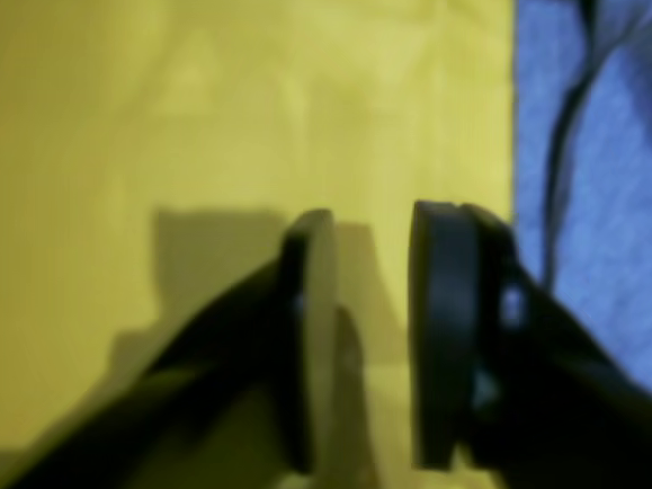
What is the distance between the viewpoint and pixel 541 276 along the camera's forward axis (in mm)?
187

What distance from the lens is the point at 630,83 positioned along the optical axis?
0.20m

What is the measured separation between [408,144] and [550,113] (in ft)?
0.16

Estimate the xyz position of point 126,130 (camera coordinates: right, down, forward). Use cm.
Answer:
(-6.4, -3.7, 21.2)

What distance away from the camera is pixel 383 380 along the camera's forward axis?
7.19 inches

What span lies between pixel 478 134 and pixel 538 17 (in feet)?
0.16

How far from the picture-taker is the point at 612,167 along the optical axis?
0.642ft

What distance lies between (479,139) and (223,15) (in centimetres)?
9.8

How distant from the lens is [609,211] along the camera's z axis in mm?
192

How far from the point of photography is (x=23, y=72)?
0.22 m

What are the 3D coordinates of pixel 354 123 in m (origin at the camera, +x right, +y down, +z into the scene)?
(0.010, -0.040, 0.207)

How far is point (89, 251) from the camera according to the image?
7.91 inches

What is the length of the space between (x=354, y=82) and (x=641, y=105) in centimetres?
9.7

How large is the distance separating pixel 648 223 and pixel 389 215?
8.4 centimetres

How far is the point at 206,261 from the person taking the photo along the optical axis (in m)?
0.20

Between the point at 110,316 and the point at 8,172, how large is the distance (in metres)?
0.06

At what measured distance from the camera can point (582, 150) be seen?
0.647 ft

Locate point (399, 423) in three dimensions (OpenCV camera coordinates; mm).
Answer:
(22, 54, 179)
